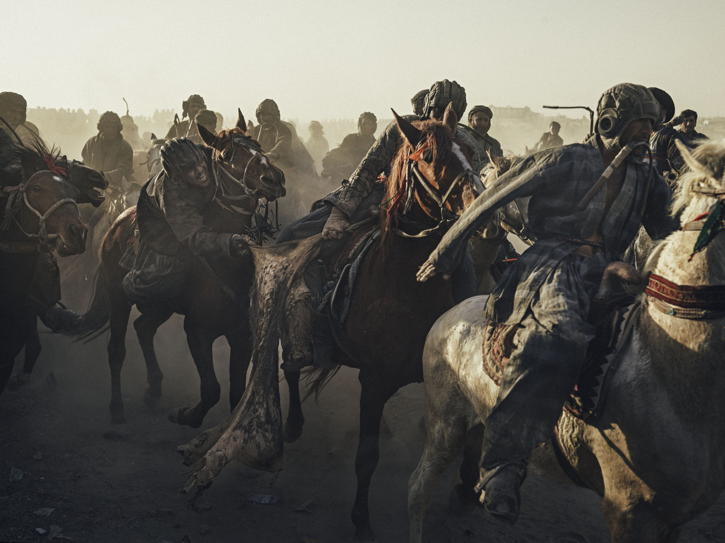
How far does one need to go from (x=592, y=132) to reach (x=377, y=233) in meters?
1.79

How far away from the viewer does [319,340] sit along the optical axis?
448cm

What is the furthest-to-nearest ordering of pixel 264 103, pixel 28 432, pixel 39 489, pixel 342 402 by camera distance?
pixel 264 103, pixel 342 402, pixel 28 432, pixel 39 489

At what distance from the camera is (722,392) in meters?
2.32

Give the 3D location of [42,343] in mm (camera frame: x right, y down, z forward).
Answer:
(-4901, 1106, 8234)

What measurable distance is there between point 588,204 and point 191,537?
11.8 feet

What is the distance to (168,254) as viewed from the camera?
5.11m

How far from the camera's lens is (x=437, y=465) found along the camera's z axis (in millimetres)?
3543

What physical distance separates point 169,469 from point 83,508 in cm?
89

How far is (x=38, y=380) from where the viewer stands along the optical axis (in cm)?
709

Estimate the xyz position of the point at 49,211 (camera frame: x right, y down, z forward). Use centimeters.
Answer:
(-269, -52, 462)

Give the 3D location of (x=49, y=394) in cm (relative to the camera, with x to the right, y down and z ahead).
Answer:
(-393, 154, 675)

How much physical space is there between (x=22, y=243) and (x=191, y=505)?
266 cm

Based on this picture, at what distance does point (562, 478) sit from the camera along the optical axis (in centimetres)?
297

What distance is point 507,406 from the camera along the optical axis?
8.59ft

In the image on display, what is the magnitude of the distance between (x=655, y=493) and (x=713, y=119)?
45.6 m

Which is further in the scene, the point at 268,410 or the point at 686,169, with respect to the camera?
the point at 268,410

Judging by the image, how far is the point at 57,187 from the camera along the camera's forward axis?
477 cm

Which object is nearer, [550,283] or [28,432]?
[550,283]

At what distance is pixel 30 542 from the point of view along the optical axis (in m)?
3.79

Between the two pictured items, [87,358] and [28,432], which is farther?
[87,358]

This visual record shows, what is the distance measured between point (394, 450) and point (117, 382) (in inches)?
131

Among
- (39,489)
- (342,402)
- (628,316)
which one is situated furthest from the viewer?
(342,402)
